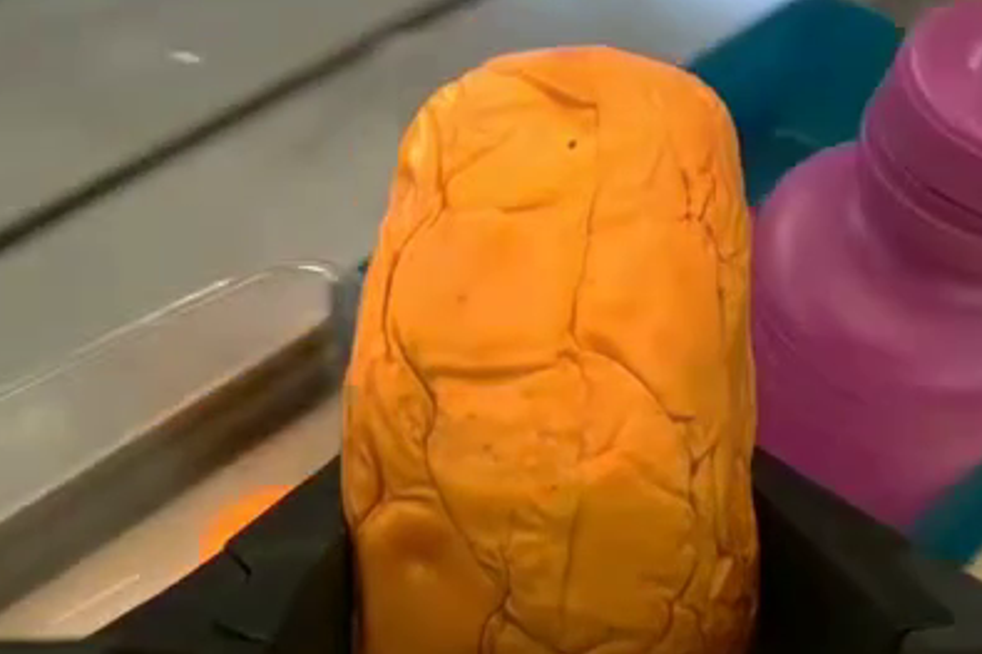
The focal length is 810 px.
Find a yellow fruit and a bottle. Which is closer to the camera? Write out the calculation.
Yellow fruit: at (550, 384), depth ≈ 7.6 cm
Bottle: at (943, 234), depth ≈ 13.5 cm
Comparison: 7.6 < 13.5
Closer to the camera: yellow fruit
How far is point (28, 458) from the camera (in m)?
0.322
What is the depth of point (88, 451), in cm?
32.1
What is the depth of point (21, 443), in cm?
32.6
